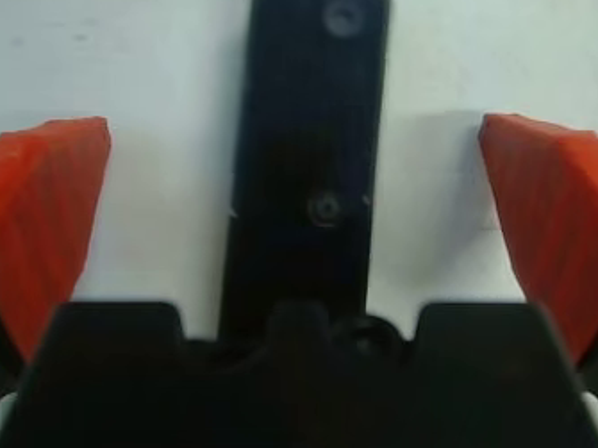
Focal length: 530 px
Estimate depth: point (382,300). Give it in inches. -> Approx. 4.7 in
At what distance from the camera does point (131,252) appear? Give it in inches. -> Approx. 4.7 in
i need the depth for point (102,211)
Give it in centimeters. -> Approx. 11.9 cm
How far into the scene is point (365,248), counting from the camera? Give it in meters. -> Approx. 0.109 m
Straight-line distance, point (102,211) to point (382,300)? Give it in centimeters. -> Approx. 6.6 cm
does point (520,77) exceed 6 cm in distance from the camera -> Yep
